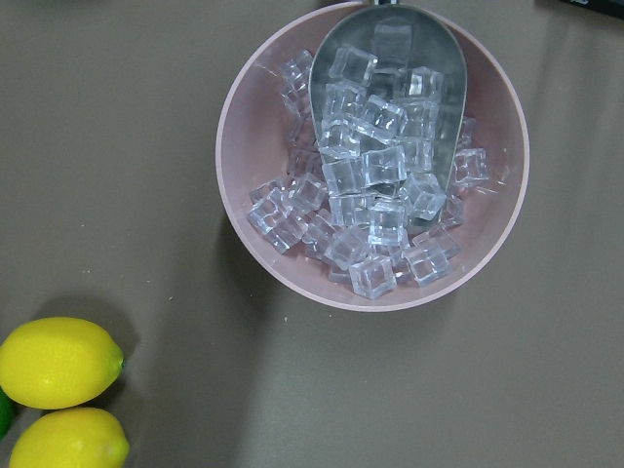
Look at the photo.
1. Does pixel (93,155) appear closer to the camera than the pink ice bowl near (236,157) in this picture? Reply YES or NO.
NO
